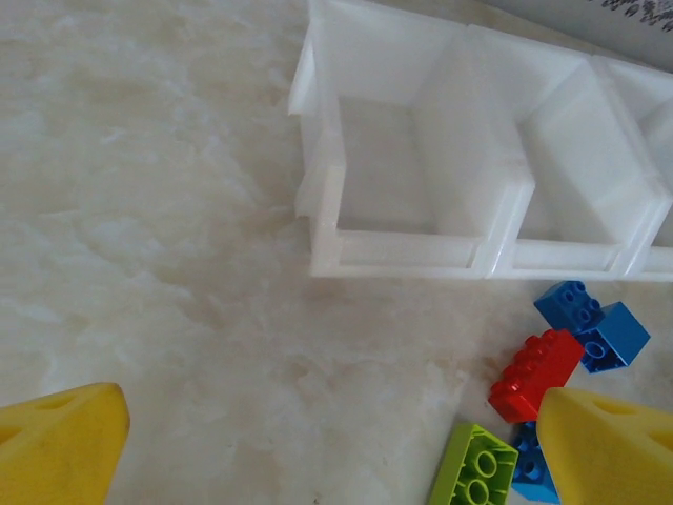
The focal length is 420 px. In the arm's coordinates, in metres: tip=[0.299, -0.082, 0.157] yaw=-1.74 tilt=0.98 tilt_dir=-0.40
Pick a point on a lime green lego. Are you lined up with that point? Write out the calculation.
Lime green lego: at (475, 473)
Spot straight below the gripper: (241, 443)
Offset right in the image ≈ 0.126 m
Offset up in the image ≈ -0.013 m
Image right, in the arm's axes = (cos(yaw), sin(yaw)) = (cos(-1.74), sin(-1.74)) = (-0.168, -0.986)
Image up, in the arm's axes = (-sin(yaw), cos(yaw)) = (0.986, -0.168)
Move = offset right · image right + offset up · image up = 0.126 · (-0.168, -0.986) + (-0.013) · (0.986, -0.168) = (-0.034, -0.122) m
New position = tip + move = (0.299, -0.082) + (-0.034, -0.122) = (0.265, -0.204) m
Length of the move = √((-0.034)² + (-0.122)²) = 0.127 m
Lined up (within 0.02 m)? 0.127 ≥ 0.02, so no
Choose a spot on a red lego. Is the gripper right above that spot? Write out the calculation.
Red lego: at (543, 365)
Spot straight below the gripper: (241, 443)
Offset right in the image ≈ 0.175 m
Offset up in the image ≈ 0.046 m
Image right, in the arm's axes = (cos(yaw), sin(yaw)) = (cos(-1.74), sin(-1.74)) = (-0.168, -0.986)
Image up, in the arm's axes = (-sin(yaw), cos(yaw)) = (0.986, -0.168)
Move = offset right · image right + offset up · image up = 0.175 · (-0.168, -0.986) + 0.046 · (0.986, -0.168) = (0.016, -0.180) m
New position = tip + move = (0.299, -0.082) + (0.016, -0.180) = (0.315, -0.262) m
Length of the move = √(0.016² + (-0.180)²) = 0.181 m
Lined up (within 0.02 m)? 0.181 ≥ 0.02, so no
